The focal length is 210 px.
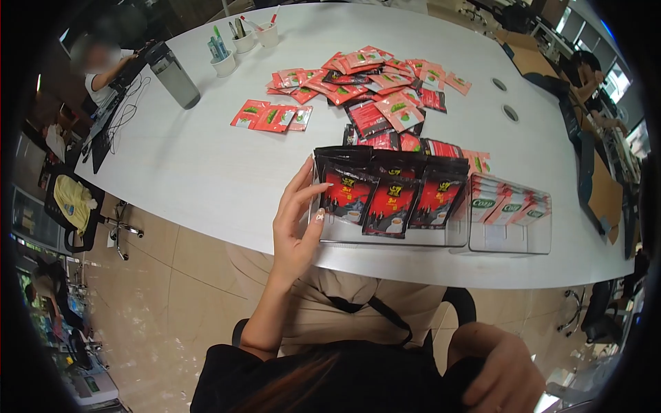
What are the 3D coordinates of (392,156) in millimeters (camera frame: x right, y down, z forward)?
(69, -58, 238)

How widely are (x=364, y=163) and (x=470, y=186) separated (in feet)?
0.494

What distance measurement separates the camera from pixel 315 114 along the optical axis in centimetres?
37.9

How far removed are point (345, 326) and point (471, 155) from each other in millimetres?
444

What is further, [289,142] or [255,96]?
[255,96]

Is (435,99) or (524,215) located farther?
(435,99)

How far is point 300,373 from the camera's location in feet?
0.335

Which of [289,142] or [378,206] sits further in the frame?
[289,142]

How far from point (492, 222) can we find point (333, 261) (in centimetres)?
27.7

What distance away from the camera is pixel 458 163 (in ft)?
0.753

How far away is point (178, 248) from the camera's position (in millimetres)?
1095

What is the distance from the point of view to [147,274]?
104.1 cm

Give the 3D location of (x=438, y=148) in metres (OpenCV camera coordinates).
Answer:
(0.181, -0.099, 0.325)

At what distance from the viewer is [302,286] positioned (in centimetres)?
44.7

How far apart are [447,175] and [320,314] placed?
1.263 feet

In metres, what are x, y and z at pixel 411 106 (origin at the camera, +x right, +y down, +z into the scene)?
(0.141, -0.181, 0.336)

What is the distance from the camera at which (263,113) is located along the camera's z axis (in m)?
0.377

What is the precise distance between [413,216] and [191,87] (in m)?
0.592

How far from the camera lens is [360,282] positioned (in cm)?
49.8

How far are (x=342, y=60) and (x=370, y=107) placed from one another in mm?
153

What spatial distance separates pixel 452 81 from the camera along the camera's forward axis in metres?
0.398
